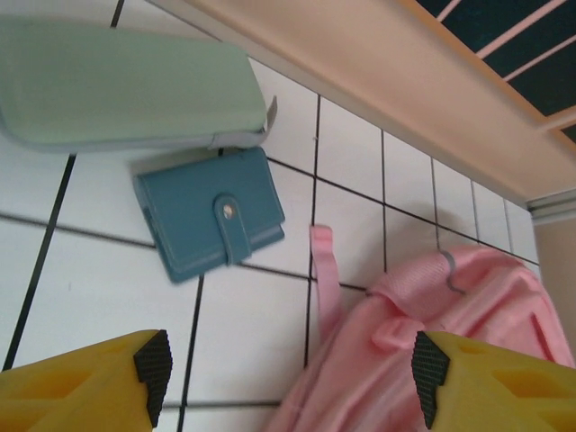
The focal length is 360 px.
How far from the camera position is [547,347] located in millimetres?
357

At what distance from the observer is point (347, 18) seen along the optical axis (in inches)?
13.20

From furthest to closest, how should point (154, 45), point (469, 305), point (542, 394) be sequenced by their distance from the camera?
point (469, 305) > point (154, 45) > point (542, 394)

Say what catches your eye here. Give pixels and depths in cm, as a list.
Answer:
- table (251, 333): 27.2 cm
- blue wallet (210, 225): 25.6 cm
- case (127, 85): 21.8 cm

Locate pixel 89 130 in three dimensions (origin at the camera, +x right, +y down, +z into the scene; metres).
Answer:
(-0.113, -0.050, 0.202)

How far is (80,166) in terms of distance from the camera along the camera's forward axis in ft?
0.757

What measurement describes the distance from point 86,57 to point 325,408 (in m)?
0.270

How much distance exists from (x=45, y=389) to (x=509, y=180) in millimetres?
691

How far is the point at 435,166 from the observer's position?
0.486m

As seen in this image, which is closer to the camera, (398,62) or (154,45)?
(154,45)

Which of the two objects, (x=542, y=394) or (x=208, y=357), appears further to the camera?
(x=208, y=357)

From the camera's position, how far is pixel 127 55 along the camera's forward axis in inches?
8.80

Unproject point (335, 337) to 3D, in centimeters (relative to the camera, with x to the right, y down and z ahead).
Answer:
(4.0, 9.6, 28.8)

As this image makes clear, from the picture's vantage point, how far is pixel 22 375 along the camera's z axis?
0.222 ft

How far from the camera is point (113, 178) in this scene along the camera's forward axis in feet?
0.790

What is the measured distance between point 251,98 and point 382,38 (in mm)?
176

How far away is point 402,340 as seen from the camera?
0.263 metres

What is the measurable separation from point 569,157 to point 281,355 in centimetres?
54.3
